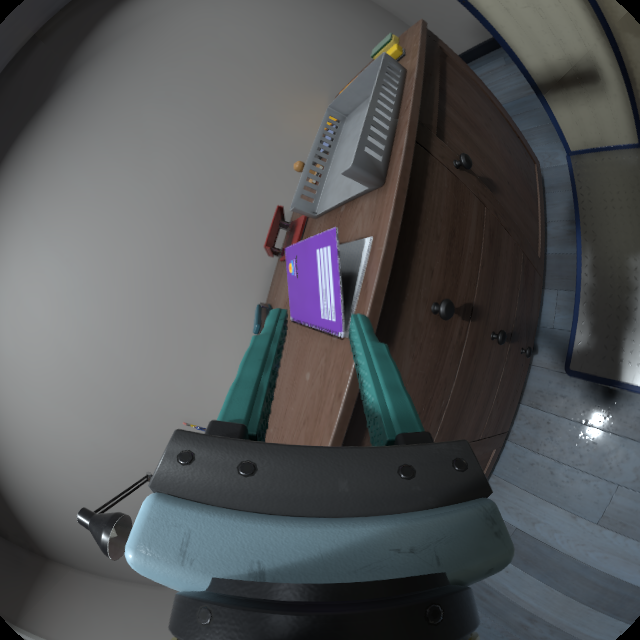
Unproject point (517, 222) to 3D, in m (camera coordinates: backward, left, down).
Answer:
(-0.551, -0.549, -0.271)

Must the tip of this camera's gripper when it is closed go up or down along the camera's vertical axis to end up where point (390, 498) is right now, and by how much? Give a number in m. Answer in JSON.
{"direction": "down", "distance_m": 0.036}

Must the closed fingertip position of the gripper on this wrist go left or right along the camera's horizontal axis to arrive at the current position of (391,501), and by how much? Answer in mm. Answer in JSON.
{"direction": "right", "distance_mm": 16}

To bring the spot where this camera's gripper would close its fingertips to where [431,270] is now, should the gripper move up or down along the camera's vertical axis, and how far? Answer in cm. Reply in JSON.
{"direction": "up", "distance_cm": 8.0}

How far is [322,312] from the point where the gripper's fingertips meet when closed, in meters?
0.224

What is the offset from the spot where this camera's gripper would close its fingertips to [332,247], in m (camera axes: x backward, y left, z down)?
(-0.169, -0.017, -0.098)

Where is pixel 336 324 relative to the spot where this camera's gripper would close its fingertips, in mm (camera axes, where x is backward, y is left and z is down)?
(-190, -23, 4)

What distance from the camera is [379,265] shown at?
325mm

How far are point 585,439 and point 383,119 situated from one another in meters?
1.006

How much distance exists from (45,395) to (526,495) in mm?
1623

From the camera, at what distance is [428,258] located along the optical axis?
1.243 feet

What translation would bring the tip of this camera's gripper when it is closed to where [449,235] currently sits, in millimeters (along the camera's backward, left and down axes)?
(-230, -224, -147)

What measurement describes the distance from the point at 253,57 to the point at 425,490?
1.230 m

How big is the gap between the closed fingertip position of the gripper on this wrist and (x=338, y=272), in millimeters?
179

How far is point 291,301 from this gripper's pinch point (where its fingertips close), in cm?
34.9

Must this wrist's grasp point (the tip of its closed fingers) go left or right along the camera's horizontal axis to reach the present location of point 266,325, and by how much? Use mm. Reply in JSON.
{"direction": "left", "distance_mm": 28}

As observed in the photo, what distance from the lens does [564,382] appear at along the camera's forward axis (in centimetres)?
57.6

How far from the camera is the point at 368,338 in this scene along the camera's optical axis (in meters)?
0.134

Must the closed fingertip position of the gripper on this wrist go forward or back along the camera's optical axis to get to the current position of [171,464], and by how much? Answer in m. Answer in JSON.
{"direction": "back", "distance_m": 0.121}

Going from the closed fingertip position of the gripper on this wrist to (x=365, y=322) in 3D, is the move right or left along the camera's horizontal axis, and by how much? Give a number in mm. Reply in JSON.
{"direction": "right", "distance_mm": 27}
